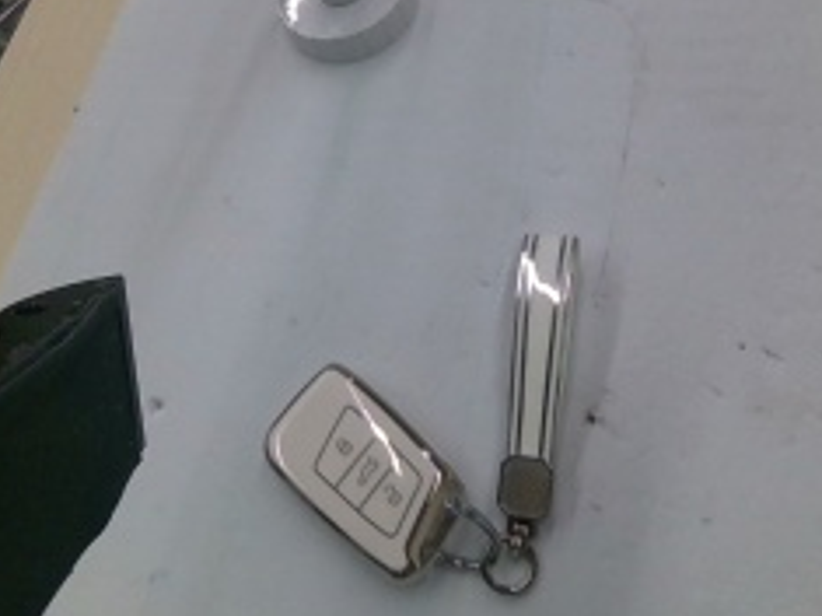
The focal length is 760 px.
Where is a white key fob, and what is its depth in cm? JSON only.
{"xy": [348, 453], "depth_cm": 23.1}
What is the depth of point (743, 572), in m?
0.209
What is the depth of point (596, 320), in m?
0.249
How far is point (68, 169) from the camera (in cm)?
32.8
